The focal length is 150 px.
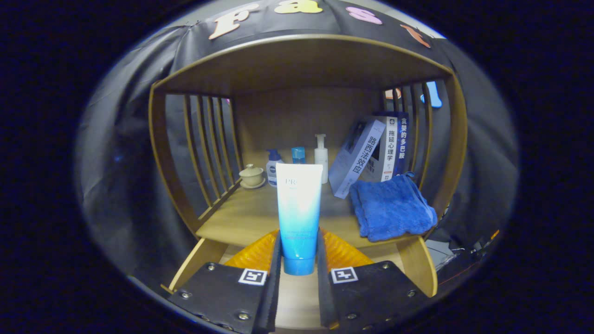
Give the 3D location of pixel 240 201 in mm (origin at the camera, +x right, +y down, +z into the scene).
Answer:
(-169, 92, 400)

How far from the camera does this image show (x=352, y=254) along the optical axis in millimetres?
89

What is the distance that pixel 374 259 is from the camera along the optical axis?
0.914 ft

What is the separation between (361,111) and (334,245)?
473 millimetres

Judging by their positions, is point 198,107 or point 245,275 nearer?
point 245,275

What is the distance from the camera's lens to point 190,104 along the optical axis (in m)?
0.256

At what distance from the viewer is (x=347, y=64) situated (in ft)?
0.719

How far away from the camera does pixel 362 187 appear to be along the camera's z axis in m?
0.324

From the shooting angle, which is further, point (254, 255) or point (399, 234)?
point (399, 234)

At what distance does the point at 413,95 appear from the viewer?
252 millimetres

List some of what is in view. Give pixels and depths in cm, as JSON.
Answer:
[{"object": "white pump bottle", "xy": [321, 157], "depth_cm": 45.4}]

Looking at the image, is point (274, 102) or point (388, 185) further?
point (274, 102)

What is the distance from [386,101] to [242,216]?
0.591 m

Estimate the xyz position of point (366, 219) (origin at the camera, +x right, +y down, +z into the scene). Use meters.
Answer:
(0.126, 0.100, 0.257)

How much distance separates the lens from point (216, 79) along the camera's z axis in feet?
0.774

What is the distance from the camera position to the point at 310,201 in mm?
123

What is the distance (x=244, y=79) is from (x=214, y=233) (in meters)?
0.423

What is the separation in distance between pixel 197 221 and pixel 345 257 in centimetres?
33.6
